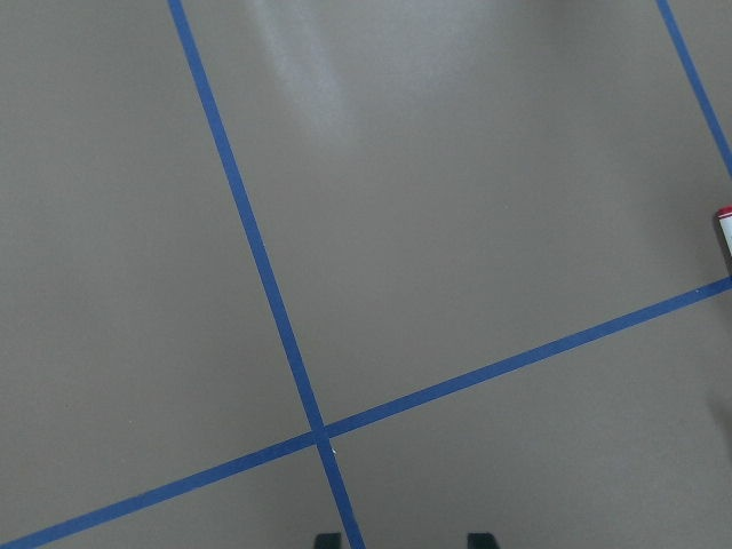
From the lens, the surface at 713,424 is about 42.5 cm away.
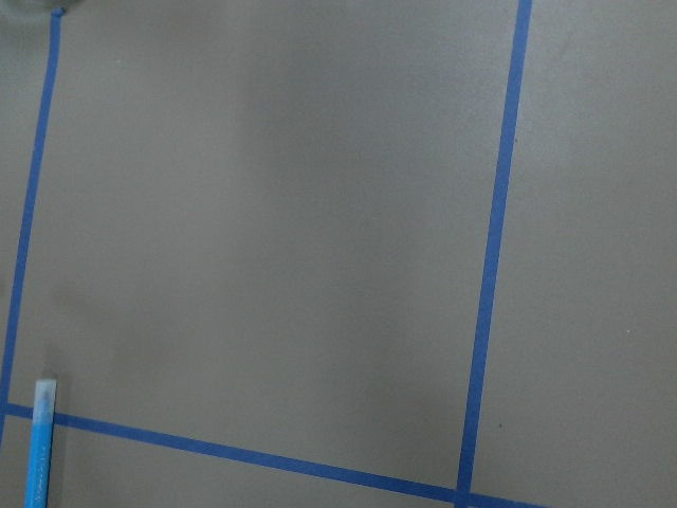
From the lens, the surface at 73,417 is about 41.3 cm away.
